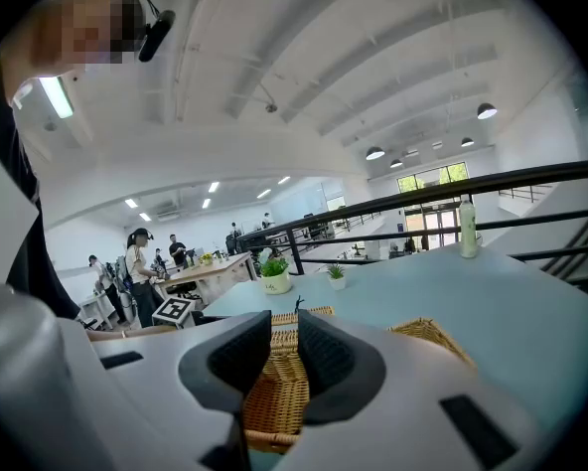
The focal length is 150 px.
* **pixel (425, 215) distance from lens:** 5622 millimeters
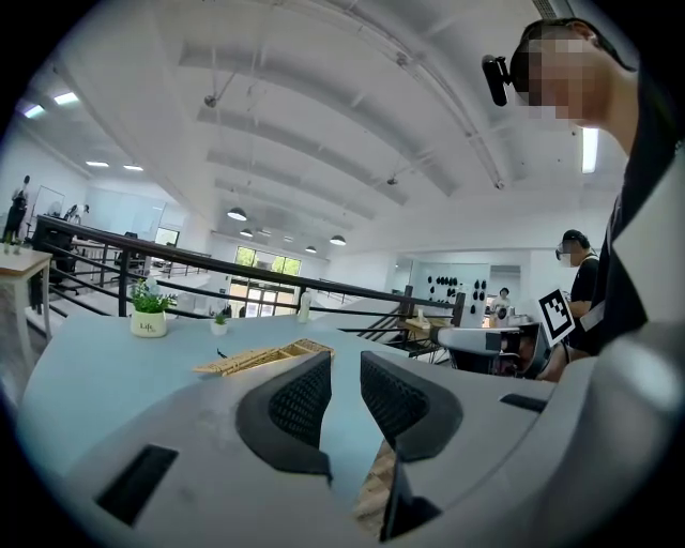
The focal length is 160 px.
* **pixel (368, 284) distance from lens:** 5404 millimeters
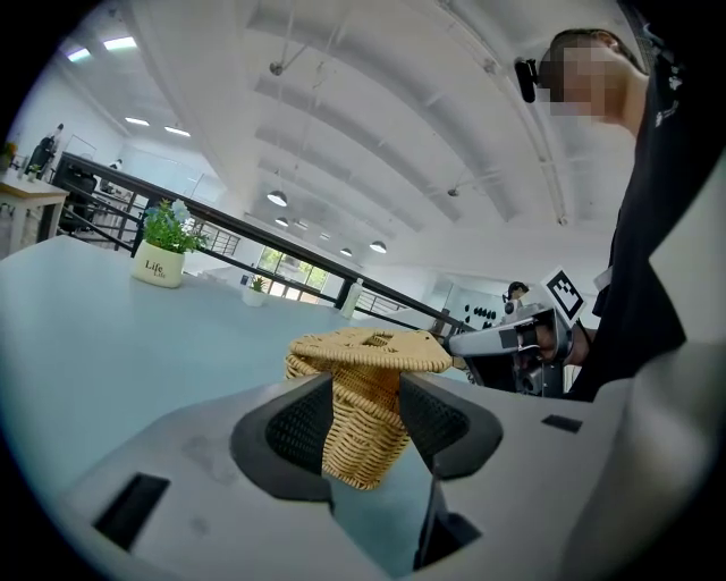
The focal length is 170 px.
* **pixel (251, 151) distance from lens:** 3289 millimeters
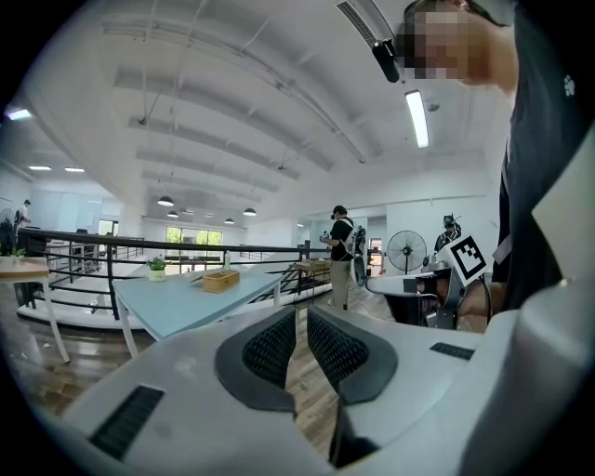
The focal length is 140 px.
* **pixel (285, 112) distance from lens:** 2277 millimeters
